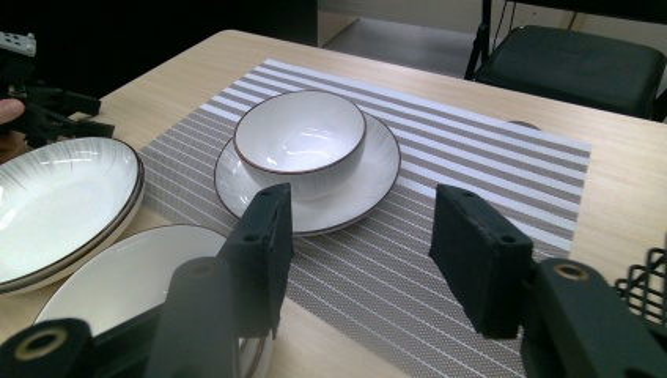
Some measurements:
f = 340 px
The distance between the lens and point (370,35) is 2.048 m.
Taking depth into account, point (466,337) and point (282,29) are 1.535 m apart.
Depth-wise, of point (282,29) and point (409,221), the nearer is point (409,221).
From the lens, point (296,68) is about 0.520 m away.
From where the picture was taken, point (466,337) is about 0.239 m away.
